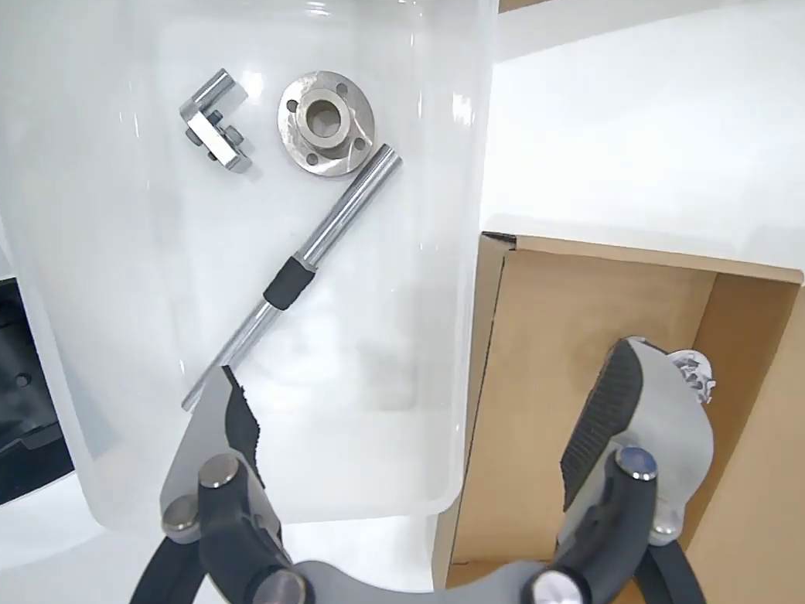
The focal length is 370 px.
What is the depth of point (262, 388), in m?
0.280
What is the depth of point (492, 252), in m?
0.218
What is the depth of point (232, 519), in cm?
7.0
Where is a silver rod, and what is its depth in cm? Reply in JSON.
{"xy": [387, 159], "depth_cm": 23.6}
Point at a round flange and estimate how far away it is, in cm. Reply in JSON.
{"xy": [325, 114], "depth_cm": 22.6}
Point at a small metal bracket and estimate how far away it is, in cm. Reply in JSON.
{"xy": [221, 142], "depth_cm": 21.3}
